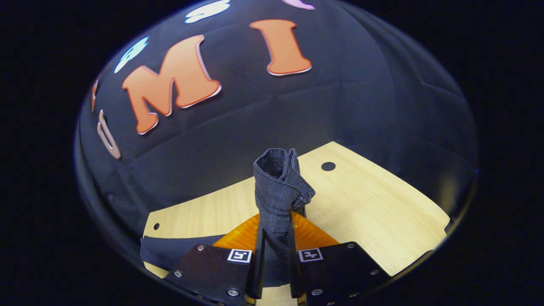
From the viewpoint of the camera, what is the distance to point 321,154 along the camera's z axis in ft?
1.956

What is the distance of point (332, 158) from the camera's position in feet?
1.779

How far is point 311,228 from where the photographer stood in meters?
0.101

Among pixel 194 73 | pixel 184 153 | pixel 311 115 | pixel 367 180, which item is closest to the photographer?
pixel 194 73

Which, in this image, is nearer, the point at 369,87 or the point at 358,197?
the point at 358,197

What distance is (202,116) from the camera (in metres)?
0.388

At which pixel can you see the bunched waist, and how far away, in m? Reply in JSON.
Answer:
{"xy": [278, 189], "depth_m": 0.120}

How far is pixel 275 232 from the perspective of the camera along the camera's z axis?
0.111m

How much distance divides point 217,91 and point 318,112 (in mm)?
391

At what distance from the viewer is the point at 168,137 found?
1.253ft

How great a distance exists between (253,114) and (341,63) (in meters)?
0.471

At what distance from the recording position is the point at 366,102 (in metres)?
0.510

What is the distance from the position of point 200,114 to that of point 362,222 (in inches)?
23.50

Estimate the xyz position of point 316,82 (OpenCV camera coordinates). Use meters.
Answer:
(0.171, -0.322, 0.431)

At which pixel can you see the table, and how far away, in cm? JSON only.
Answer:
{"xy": [374, 213], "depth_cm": 26.1}

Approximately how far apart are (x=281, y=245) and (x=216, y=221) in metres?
0.402

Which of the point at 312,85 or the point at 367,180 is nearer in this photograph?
the point at 367,180

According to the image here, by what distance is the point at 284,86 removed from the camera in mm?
412

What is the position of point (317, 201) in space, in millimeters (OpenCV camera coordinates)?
(136, 153, 377)

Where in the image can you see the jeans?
[169,250]
